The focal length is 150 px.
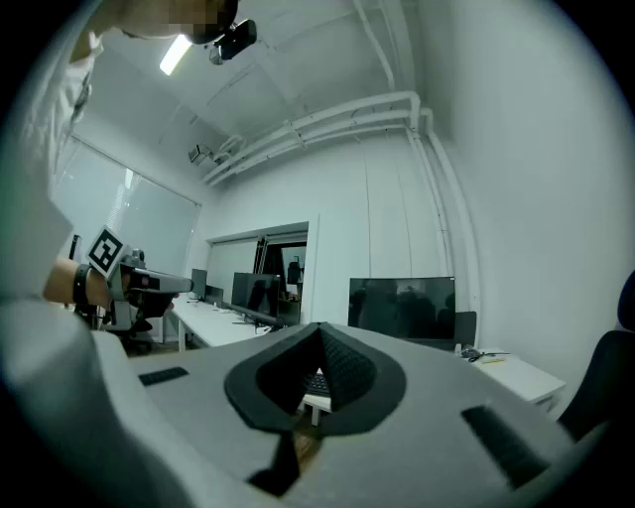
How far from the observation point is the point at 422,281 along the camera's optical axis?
29.21 inches

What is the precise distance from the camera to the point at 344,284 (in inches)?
45.93

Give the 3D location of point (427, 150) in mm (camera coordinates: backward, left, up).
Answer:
(-1132, -1072, 982)

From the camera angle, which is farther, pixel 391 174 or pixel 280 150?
pixel 280 150

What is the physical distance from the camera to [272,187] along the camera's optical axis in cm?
191.2

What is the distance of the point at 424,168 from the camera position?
3.561 ft

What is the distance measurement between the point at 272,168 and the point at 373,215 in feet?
5.688

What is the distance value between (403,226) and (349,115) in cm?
142.7

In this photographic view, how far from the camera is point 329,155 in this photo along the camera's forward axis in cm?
164.6

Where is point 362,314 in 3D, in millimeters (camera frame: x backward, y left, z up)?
(-848, -265, -395)

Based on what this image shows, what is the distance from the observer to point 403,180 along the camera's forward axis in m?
1.187

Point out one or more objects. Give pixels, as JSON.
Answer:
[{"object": "keyboard", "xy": [315, 384]}]

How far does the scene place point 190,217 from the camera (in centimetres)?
217.5

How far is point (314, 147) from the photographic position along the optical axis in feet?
5.961

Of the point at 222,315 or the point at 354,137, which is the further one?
the point at 354,137

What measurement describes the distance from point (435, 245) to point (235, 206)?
2.623 meters

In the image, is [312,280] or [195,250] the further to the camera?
[195,250]

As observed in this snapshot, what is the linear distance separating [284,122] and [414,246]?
5.769ft
